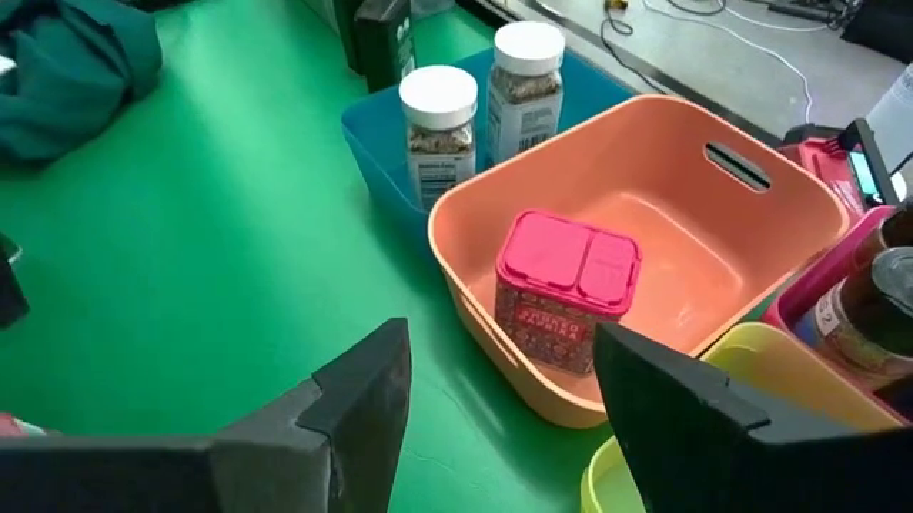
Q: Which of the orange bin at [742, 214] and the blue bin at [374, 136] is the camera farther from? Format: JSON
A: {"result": "blue bin"}
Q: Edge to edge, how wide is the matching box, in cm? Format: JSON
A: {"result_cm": 6.1}
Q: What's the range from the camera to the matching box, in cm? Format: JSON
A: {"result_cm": 21.7}
